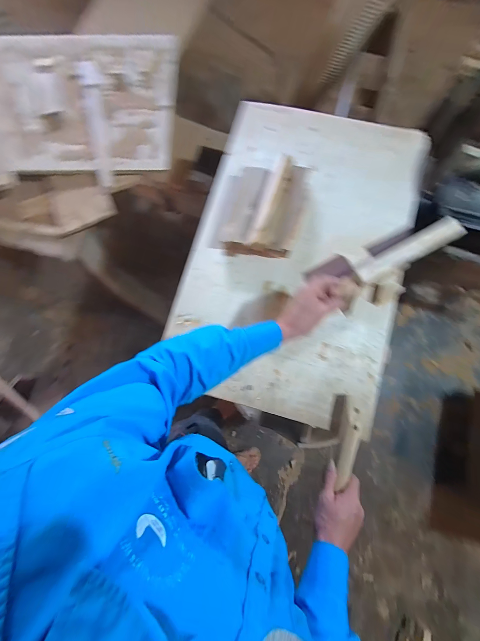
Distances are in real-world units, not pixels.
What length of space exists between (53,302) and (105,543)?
5.743ft

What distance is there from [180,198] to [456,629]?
92.03 inches

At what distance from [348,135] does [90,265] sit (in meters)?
1.413

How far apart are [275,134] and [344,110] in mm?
382

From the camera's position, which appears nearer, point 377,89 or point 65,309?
point 377,89

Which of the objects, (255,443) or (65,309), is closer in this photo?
(255,443)

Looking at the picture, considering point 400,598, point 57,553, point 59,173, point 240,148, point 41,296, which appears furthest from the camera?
point 41,296

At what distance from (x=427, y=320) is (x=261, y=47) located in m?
2.065

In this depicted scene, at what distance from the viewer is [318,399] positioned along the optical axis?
603 millimetres

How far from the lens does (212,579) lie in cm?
21.1

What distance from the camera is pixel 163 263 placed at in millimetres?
1758

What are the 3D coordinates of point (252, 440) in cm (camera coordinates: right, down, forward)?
(6.7, 63.1, 140.0)

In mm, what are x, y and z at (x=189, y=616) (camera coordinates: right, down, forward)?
(-34, 201, 180)

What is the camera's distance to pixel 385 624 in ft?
3.862

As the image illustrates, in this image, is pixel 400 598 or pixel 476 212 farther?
pixel 400 598

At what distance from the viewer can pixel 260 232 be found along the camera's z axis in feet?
1.964

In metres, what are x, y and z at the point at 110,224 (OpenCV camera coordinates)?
(-0.748, -0.553, 1.526)

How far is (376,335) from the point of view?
623 mm

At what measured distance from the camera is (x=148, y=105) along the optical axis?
85.0 cm

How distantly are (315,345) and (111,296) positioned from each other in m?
1.430

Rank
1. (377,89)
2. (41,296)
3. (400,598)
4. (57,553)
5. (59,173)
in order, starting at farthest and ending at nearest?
(41,296), (400,598), (377,89), (59,173), (57,553)

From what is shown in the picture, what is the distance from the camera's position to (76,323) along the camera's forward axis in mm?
1542

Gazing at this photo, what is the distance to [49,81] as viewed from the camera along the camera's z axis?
83.7 centimetres
